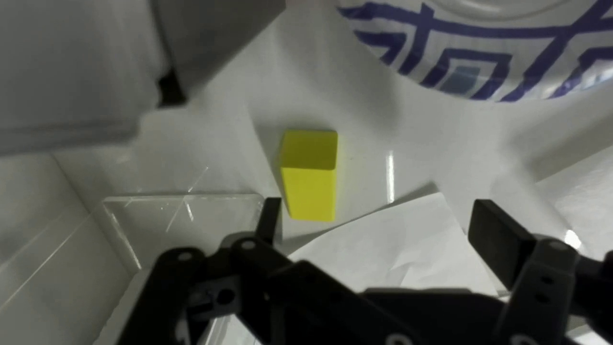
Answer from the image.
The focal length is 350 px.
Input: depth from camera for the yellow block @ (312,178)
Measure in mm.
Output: 190 mm
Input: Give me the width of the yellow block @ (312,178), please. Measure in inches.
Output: 1.2 in
